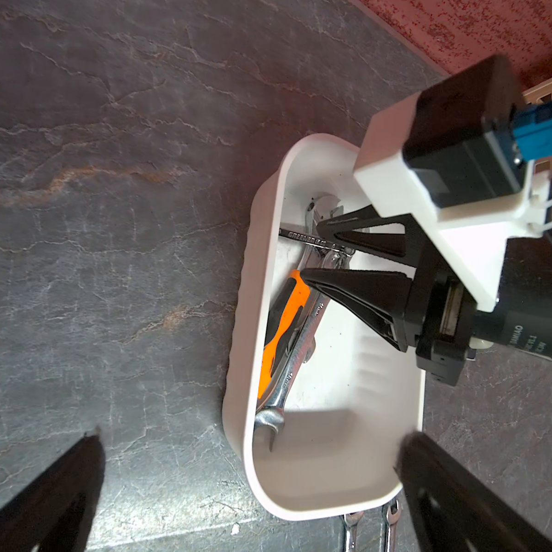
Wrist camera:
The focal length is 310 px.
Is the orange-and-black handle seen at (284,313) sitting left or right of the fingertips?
right
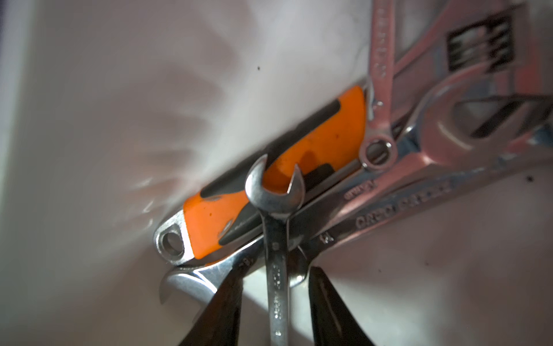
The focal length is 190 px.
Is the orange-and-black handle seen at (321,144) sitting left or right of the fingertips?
right
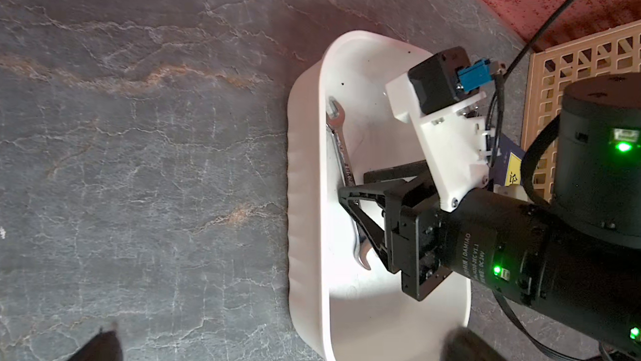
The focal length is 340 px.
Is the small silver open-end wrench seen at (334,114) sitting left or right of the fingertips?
right
